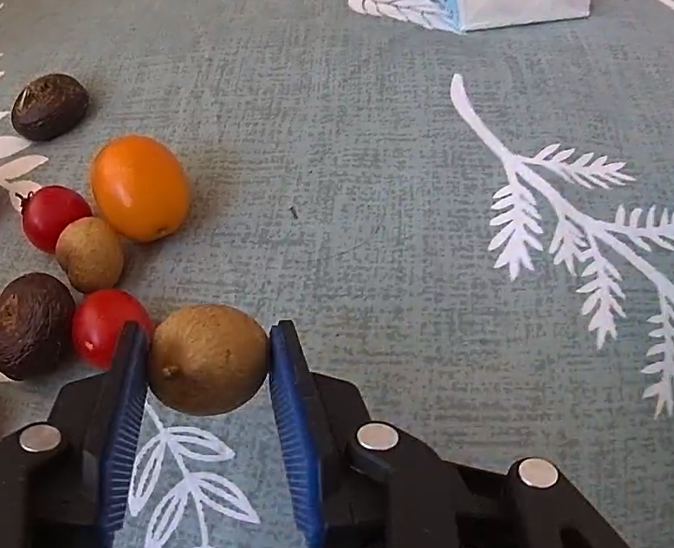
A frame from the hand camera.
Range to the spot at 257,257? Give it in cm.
19.3 centimetres or so.

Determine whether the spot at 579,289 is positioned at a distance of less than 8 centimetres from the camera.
Nope.

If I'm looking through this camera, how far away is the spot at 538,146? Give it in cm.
Around 21.2 centimetres.

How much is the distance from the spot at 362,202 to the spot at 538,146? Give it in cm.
Approximately 8.2 centimetres.

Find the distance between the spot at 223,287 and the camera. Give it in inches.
Roughly 7.3 inches from the viewpoint.

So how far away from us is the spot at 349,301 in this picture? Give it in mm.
It's 181 millimetres away.

